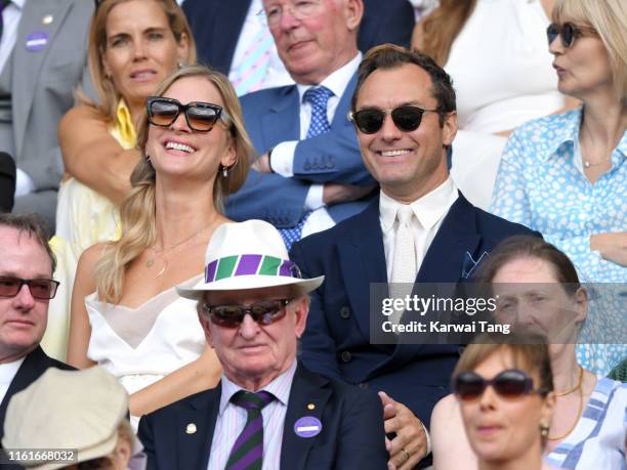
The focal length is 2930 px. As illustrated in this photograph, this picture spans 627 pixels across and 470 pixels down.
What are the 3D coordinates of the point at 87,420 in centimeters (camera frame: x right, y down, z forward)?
(-55, 45, 714)

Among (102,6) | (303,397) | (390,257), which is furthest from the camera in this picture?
(102,6)

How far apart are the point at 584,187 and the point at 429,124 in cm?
74

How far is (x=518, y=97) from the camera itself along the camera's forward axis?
1304cm

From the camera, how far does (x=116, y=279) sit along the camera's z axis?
10687 millimetres

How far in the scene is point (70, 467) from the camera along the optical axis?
7121 mm

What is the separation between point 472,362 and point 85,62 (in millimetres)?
8037

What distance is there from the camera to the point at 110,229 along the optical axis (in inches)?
485

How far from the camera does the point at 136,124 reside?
12523 millimetres

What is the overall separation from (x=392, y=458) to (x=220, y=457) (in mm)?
762

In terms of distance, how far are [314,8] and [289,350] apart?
4.21 meters

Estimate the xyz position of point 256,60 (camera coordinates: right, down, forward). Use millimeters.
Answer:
(-277, -848, 14250)

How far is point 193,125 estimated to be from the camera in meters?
10.8

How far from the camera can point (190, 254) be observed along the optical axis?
1074 centimetres

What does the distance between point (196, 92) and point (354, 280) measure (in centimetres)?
124

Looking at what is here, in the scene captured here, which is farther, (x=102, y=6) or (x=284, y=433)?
(x=102, y=6)

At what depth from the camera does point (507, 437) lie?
263 inches

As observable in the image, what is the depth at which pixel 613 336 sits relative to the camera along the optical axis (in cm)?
956

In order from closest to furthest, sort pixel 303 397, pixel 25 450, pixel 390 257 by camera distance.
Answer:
1. pixel 25 450
2. pixel 303 397
3. pixel 390 257

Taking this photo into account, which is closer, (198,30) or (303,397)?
(303,397)

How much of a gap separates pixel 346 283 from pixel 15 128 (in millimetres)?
4839

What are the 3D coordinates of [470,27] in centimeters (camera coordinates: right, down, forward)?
(72, -95, 1340)
